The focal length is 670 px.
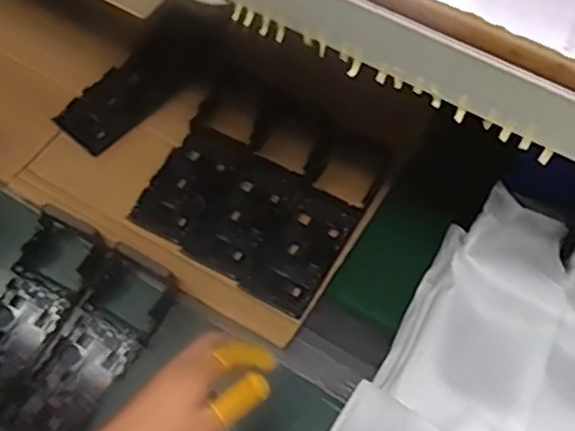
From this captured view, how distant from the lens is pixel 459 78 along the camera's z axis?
0.34 metres

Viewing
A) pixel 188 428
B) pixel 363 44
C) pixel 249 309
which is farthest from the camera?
pixel 249 309

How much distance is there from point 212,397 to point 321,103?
426 millimetres

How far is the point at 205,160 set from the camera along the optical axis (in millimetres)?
821

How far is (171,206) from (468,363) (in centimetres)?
40.9

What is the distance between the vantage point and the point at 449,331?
1.779 ft

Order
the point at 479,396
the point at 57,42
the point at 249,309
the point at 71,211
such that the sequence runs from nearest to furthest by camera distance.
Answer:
the point at 479,396, the point at 249,309, the point at 71,211, the point at 57,42

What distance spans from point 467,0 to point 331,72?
1.635 feet

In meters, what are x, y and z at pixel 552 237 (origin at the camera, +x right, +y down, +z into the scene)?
(0.233, 0.020, 0.577)

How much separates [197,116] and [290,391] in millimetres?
350

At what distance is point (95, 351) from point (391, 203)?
1.204 feet

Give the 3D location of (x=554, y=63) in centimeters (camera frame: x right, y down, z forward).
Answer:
(11.7, -6.6, 29.0)

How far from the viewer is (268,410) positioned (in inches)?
30.13

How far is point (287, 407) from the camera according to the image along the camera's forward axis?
76.3 centimetres

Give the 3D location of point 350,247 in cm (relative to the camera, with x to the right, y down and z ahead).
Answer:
(7.3, 3.7, 75.6)

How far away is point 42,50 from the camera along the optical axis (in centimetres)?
121.9

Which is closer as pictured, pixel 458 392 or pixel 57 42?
pixel 458 392

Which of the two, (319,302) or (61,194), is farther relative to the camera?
(61,194)

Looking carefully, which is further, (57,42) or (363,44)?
(57,42)

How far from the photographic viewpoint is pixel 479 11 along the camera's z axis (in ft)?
0.99

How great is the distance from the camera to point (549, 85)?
0.968 feet

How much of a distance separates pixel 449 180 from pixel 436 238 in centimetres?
6.9

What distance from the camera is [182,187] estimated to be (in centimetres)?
80.8
